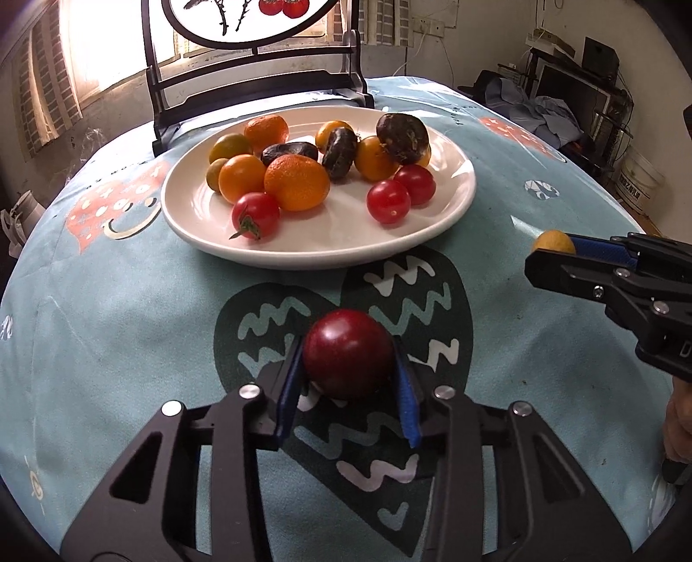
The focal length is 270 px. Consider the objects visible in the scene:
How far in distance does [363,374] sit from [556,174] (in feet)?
1.19

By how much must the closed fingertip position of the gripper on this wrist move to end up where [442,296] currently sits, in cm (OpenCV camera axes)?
(5.6, -2.2, 1.8)

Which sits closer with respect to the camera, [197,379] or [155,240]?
[197,379]

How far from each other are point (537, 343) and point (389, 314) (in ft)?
0.31

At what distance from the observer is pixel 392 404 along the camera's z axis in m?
0.11

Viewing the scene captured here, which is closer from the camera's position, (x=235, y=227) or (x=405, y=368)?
(x=405, y=368)

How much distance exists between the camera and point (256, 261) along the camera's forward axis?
119mm

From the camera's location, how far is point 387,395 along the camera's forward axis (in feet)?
0.37

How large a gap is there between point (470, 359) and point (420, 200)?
113mm

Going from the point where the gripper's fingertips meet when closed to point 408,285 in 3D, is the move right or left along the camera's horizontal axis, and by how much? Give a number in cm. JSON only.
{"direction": "right", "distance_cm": 3.6}

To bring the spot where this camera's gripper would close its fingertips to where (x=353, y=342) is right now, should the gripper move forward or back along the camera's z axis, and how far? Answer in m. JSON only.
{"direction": "back", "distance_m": 0.036}

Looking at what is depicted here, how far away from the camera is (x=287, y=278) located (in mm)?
152

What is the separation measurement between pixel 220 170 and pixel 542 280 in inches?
8.88

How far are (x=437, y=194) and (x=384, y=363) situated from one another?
14.8cm

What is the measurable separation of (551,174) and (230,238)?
366mm

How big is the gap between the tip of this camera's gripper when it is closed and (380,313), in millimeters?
26

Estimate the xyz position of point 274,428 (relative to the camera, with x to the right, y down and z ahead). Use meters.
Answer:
(-0.021, 0.045, 0.066)

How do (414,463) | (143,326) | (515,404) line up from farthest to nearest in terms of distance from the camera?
(143,326), (414,463), (515,404)

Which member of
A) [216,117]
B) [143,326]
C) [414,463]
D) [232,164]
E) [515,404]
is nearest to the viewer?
[515,404]

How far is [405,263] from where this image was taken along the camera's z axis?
16.0 centimetres

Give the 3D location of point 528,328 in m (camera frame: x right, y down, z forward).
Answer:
(0.111, 0.033, 0.132)

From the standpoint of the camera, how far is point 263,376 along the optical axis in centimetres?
9.0

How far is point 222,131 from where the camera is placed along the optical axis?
0.23 meters

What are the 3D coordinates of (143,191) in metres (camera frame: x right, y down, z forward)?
(-0.220, -0.090, 0.216)

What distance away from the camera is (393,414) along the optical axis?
108 mm

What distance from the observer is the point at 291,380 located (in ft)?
0.29

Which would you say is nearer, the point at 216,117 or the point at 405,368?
the point at 405,368
